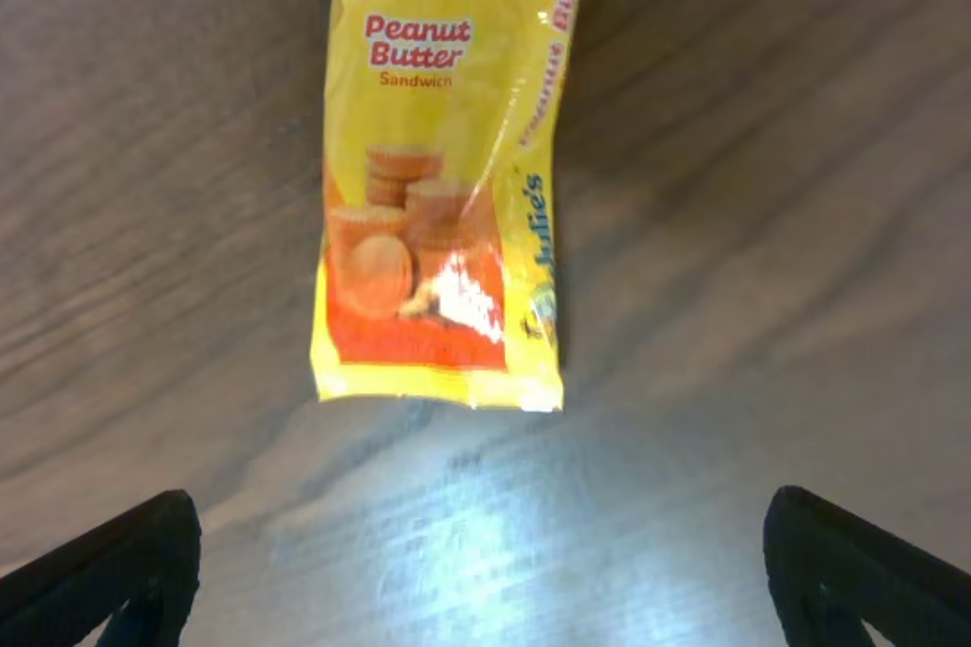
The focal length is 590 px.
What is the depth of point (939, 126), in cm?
13.0
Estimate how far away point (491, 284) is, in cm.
13.5
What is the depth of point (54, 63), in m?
0.159
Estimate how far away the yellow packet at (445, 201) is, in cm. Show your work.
Real span ≈ 5.2 cm
Opposite edges: (324, 197), (550, 205)
Span in pixels = √((550 − 324)² + (205 − 197)²) = 226 px
Depth = focal length × real span / span in pixels = 590 × 5.2 / 226 = 13.6 cm
